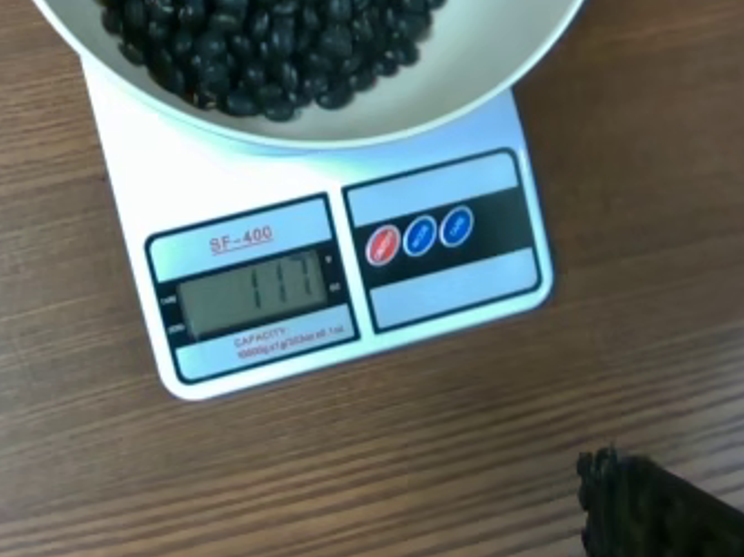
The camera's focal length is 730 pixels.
In this picture, how far from the camera is the scale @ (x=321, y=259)?
(A) 12.2 cm
(B) 26.3 cm
B
In this picture, how far from the camera is the display @ (x=237, y=297)?
(A) 26.0 cm
(B) 12.2 cm
(C) 17.8 cm
(D) 37.9 cm
A
gripper to the scale: go left or go right?
(A) right
(B) left
A
